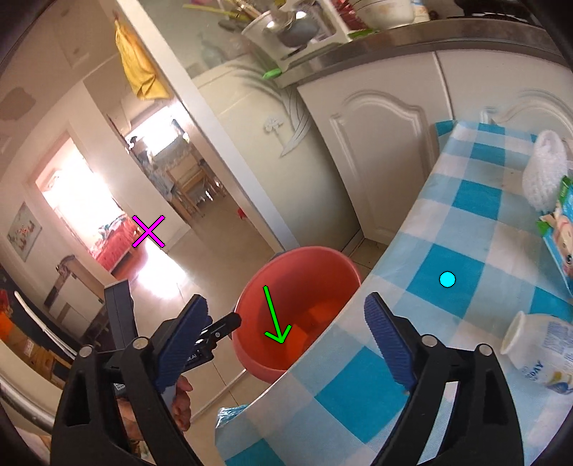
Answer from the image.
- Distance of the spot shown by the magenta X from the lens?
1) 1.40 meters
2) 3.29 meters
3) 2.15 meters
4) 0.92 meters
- 3
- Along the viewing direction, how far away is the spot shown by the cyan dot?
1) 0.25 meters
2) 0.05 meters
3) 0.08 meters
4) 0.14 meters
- 4
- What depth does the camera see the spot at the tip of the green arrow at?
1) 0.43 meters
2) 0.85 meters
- 1
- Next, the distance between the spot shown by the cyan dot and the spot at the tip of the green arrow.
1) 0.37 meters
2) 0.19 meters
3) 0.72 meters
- 1
